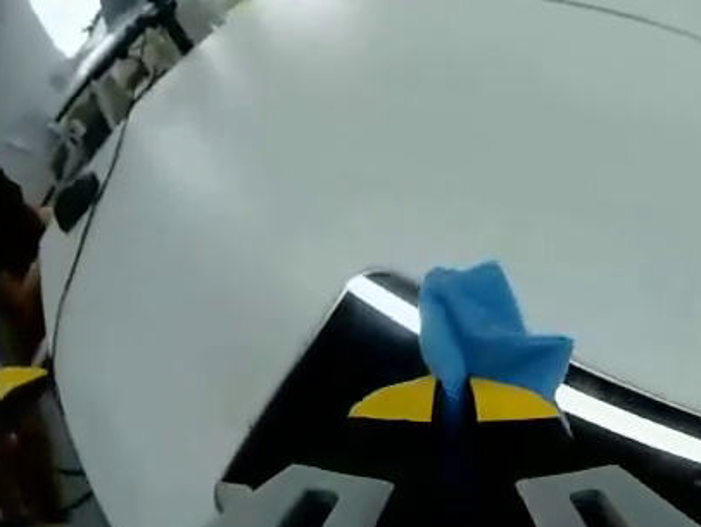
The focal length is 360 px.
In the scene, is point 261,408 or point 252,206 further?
point 252,206

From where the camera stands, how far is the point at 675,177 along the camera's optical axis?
0.421 feet

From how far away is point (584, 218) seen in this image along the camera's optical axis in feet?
0.474

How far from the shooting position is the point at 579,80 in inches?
7.03

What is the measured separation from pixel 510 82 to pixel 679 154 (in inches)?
4.73

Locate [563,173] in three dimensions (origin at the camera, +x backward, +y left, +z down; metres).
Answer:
(-0.158, -0.108, -0.045)

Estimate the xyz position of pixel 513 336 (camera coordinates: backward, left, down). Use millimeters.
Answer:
(-106, -50, 24)

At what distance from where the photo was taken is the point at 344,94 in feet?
0.848

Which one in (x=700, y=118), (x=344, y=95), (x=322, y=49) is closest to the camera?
(x=700, y=118)

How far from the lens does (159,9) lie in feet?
1.923

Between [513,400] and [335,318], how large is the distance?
0.095 m

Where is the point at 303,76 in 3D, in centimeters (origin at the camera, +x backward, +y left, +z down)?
(-29.6, 5.0, -16.4)

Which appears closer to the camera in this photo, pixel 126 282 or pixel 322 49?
pixel 126 282

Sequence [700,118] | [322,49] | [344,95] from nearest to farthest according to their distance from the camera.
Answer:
[700,118]
[344,95]
[322,49]

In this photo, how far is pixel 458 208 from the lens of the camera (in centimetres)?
17.5

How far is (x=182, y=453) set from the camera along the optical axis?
0.590 ft

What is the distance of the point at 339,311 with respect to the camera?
17.1 centimetres

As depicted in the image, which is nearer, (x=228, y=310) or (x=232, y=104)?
(x=228, y=310)

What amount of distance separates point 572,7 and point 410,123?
200 millimetres

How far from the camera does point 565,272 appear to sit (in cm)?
13.9

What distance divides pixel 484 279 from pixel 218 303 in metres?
0.158

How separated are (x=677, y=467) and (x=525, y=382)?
7.8 cm

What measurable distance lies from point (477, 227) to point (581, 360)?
80 mm
